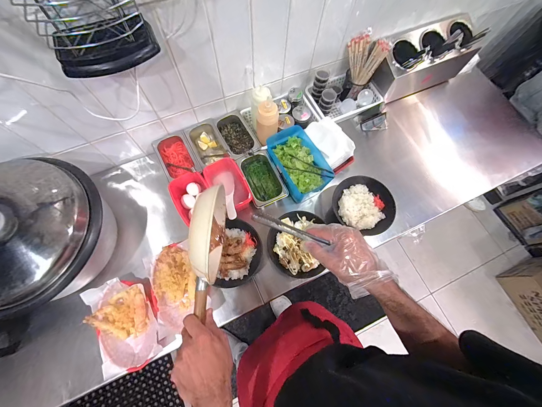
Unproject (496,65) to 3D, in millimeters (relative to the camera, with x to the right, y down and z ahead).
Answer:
(1375, -840, 1433)

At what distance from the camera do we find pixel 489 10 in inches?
36.11

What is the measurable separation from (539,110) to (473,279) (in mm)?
1053

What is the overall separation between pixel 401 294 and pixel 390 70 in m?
0.723

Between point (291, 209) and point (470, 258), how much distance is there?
5.069ft

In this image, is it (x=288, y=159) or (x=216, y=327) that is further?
(x=288, y=159)

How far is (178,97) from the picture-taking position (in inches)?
26.09

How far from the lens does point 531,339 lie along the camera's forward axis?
1422 millimetres

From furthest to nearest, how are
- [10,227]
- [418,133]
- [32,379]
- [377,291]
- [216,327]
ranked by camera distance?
1. [418,133]
2. [32,379]
3. [10,227]
4. [216,327]
5. [377,291]

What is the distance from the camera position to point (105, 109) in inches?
23.51

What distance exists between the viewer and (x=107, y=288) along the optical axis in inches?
24.66

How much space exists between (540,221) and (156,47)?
213.9 cm

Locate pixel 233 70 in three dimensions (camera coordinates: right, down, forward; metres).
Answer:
(-0.106, -0.379, 0.667)

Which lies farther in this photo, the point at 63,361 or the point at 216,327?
the point at 63,361

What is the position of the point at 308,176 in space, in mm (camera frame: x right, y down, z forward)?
(116, -84, 734)

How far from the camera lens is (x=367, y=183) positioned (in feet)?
2.380

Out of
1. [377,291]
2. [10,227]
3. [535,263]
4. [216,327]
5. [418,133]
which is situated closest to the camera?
[377,291]

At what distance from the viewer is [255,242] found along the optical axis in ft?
2.183

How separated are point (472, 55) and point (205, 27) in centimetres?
98.9

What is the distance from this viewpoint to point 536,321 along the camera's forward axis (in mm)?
1371

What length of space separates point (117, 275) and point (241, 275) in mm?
418

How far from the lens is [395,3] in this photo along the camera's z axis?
704 millimetres
